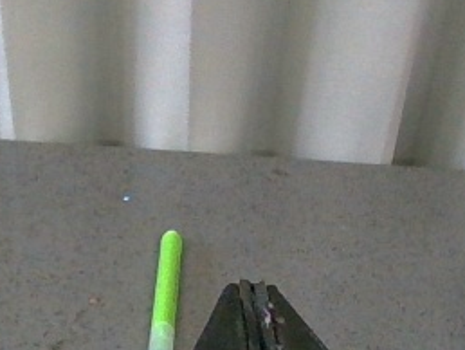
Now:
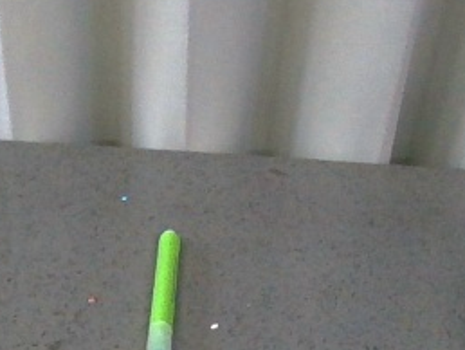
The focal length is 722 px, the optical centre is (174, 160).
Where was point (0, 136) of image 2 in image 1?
[3, 135]
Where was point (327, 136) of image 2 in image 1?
[329, 137]
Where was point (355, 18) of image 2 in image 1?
[358, 19]
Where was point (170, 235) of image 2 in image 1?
[172, 235]
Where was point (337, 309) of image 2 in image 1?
[340, 310]
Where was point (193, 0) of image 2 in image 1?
[196, 0]
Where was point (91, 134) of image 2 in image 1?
[93, 134]
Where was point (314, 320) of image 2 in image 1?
[316, 321]
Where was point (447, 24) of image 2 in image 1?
[450, 25]
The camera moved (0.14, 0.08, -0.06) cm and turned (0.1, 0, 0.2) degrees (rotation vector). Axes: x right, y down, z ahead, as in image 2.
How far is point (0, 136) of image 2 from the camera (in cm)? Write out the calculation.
Same point in image 1: (3, 135)
Lens distortion: small
With the camera's turn undone = (3, 135) rotated by (-0.1, 0, -0.2) degrees = (3, 137)
Parallax in x = 3 - 0 = 3 px, too small to triangulate
Depth: about 69.8 cm
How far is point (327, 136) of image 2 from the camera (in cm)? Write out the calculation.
Same point in image 1: (329, 137)
Lens distortion: small
With the camera's turn undone = (329, 137) rotated by (-0.1, 0, -0.2) degrees = (329, 138)
Parallax in x = 329 - 327 = 2 px, too small to triangulate
Depth: about 67.0 cm
